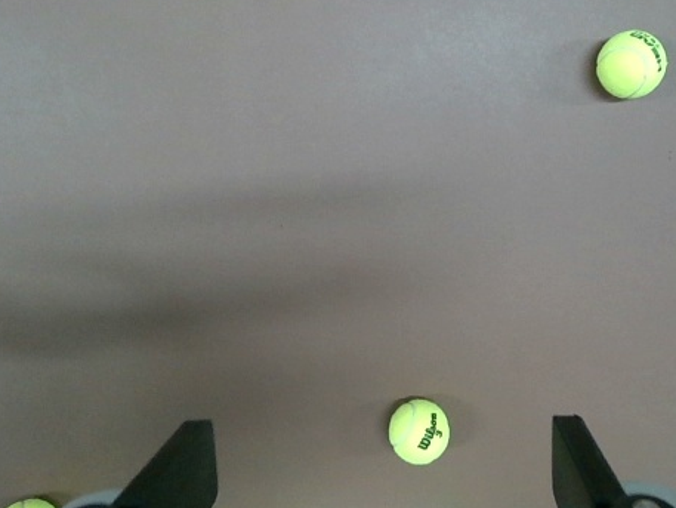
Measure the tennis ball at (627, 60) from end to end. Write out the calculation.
Actual size ≈ 6.4 cm
Edges: (608, 41), (654, 87)
Size in pixels = √((654 - 608)² + (87 - 41)²) = 65 px
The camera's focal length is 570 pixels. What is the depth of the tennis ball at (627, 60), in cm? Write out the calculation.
Depth = focal length × actual size / size in pixels = 570 × 6.4 / 65 = 56.1 cm
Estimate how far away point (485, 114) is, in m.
0.610
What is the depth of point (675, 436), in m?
0.696
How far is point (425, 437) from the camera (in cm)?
62.0
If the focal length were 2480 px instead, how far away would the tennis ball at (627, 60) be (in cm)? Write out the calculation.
Depth = focal length × actual size / size in pixels = 2480 × 6.4 / 65 = 244.2 cm
